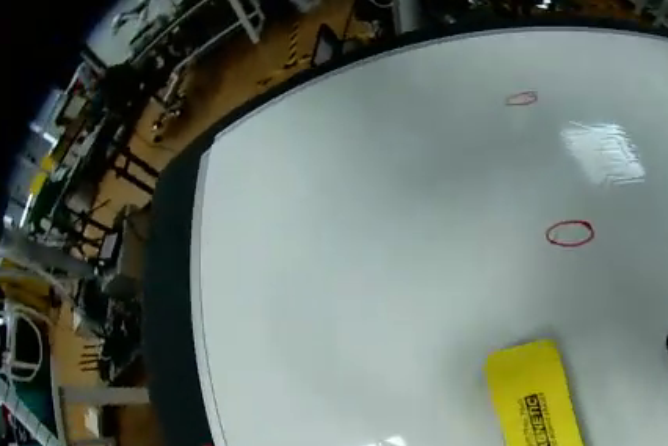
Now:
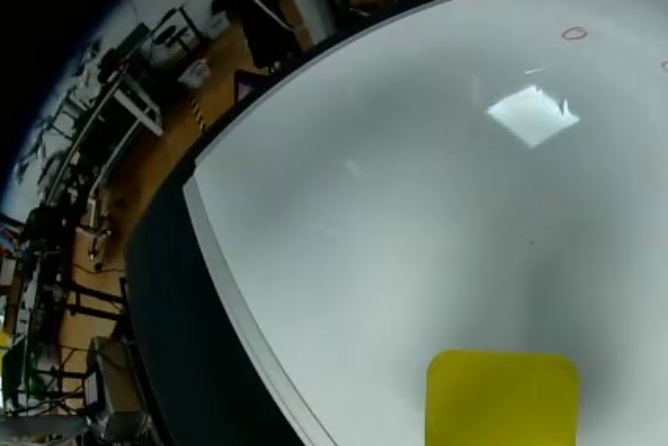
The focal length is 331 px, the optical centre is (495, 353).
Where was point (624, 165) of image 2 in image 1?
[456, 249]
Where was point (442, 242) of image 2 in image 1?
[297, 276]
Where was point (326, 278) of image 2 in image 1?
[238, 272]
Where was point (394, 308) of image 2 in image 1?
[258, 308]
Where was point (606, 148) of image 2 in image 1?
[449, 229]
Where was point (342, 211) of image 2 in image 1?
[262, 229]
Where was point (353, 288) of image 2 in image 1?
[247, 285]
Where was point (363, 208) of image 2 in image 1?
[272, 232]
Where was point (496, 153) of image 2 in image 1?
[361, 216]
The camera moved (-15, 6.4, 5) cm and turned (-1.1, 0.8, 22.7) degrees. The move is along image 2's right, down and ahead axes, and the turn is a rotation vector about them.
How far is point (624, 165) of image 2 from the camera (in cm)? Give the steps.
Match in image 1: (456, 249)
Lens distortion: too large to triangulate
Depth ~ 18.7 cm
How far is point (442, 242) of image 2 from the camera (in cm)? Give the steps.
Match in image 1: (297, 276)
Lens distortion: too large to triangulate
Depth ~ 18.0 cm
